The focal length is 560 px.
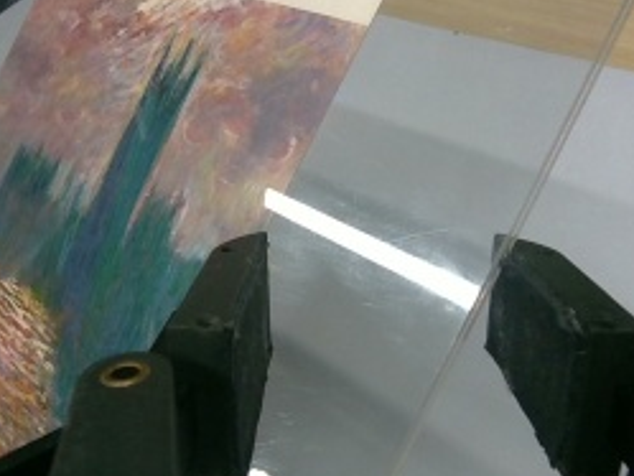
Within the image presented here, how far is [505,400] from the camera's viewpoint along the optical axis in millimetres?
202

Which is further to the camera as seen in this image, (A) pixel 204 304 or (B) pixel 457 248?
(B) pixel 457 248

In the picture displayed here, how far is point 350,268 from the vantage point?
0.117 metres

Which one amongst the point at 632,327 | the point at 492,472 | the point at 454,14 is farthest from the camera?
the point at 492,472

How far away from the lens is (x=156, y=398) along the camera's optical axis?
0.063m

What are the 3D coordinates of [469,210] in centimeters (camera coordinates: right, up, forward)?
(2.9, 0.5, 10.2)

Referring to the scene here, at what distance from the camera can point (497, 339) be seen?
102 millimetres

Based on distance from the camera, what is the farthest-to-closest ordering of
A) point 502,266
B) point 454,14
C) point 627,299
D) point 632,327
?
point 627,299
point 454,14
point 502,266
point 632,327

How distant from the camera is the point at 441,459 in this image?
196 mm

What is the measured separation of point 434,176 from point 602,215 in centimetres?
15.9

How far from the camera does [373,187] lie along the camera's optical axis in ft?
0.389

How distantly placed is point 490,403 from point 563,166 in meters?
0.118

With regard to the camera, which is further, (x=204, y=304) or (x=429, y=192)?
(x=429, y=192)

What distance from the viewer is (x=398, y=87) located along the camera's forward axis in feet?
0.398

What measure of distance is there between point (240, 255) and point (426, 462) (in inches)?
5.50

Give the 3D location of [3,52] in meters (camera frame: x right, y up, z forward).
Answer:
(-0.117, 0.069, 0.210)

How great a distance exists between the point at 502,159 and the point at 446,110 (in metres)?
0.018

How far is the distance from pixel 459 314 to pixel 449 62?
53 mm

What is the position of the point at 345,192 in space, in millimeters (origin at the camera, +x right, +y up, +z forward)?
(6, 10, 123)

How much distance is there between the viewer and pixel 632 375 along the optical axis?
0.070 metres

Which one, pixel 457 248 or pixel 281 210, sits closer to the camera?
pixel 457 248

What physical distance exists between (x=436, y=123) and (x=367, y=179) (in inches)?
0.74

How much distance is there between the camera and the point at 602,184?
9.52 inches
